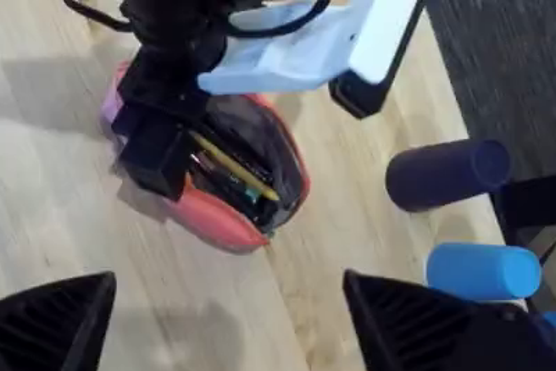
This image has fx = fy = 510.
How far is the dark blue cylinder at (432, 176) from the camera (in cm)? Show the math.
True size ≈ 13.3 cm
Edge pixels: (386, 187), (510, 159)
Size in the image = √((510 − 386)² + (187 − 159)²) = 127 px
Depth = focal length × true size ÷ size in the image = 510 × 13.3 ÷ 127 = 53.4 cm
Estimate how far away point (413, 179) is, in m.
0.56
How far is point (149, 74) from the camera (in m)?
0.36
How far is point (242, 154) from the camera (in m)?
0.51
